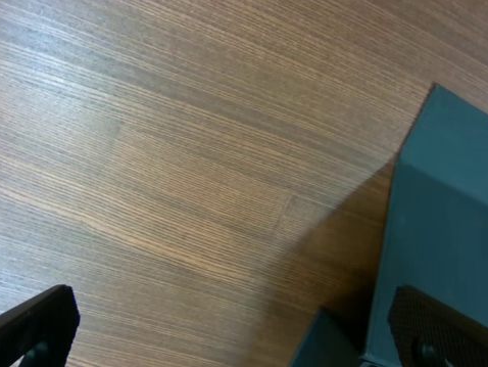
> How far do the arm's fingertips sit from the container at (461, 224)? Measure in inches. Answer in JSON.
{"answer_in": 12.3}
